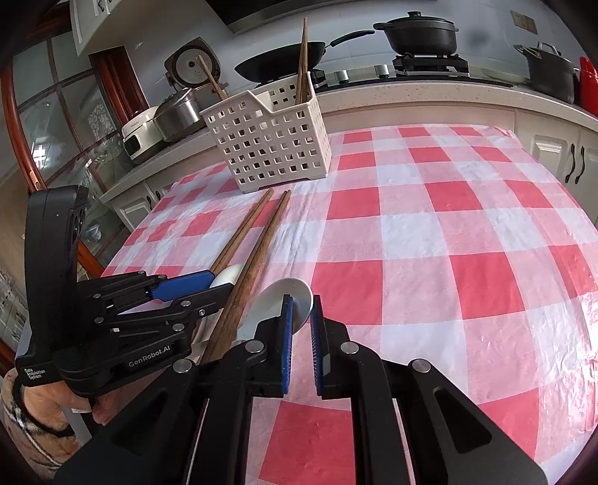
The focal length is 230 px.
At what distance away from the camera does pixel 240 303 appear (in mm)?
175

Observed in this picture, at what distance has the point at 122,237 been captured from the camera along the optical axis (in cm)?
104.2

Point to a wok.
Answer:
(283, 63)

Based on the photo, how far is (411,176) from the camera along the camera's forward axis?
0.256 metres

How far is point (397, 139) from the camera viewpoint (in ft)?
1.161

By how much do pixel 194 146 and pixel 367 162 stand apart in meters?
0.458

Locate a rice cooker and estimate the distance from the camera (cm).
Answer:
[142,135], 77.5 cm

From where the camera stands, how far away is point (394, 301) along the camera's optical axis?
149 mm

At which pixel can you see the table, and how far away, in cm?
(467,223), 17.4 cm

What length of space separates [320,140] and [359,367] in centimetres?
28.4

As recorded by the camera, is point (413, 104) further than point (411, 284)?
Yes

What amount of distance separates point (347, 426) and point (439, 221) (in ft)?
0.609

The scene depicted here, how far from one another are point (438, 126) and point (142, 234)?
0.652m

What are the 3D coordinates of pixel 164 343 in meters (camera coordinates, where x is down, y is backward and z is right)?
(0.050, -0.097, -0.070)

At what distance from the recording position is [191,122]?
28.03 inches

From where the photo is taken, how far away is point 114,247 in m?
0.985

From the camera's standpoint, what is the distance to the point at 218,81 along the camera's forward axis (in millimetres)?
828

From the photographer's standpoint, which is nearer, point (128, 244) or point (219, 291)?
point (219, 291)

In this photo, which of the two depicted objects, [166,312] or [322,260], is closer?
[166,312]

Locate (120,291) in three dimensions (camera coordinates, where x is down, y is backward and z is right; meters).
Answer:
(0.035, -0.137, -0.139)
